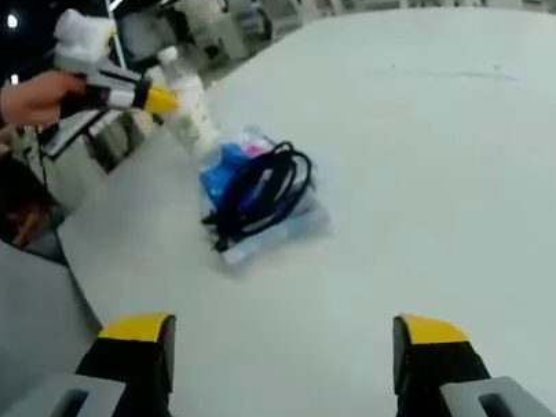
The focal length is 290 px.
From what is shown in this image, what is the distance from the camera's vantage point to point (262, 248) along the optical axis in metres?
0.280

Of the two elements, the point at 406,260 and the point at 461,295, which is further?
the point at 406,260

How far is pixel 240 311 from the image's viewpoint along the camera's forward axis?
0.781 ft

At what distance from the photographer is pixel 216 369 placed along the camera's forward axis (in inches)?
8.05

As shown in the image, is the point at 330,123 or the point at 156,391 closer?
the point at 156,391

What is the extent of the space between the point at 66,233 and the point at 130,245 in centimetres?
24.2

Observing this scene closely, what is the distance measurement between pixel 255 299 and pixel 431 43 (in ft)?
1.983

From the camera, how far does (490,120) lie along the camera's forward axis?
0.905ft

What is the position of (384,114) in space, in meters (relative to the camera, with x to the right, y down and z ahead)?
(0.145, -0.124, 0.360)

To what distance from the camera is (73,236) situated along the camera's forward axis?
0.448 metres

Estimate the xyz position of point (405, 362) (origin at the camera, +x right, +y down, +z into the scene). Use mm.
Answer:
(42, 53, 82)

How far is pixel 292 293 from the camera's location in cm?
23.4

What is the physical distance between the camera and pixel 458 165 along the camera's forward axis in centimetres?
25.4

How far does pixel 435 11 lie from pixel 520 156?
75.9cm

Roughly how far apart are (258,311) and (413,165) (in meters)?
0.210

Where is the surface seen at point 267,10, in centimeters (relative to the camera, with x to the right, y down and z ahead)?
(-9.7, -190.2, 233.7)

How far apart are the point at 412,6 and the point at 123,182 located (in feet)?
9.486

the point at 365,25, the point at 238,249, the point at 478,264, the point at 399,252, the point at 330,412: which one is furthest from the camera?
the point at 365,25

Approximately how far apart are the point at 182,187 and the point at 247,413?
32.5 cm

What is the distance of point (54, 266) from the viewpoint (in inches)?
14.26

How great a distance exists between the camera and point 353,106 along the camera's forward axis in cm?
40.4

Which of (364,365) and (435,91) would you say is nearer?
(364,365)

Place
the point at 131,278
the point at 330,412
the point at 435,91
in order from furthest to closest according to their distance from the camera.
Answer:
the point at 435,91 → the point at 131,278 → the point at 330,412
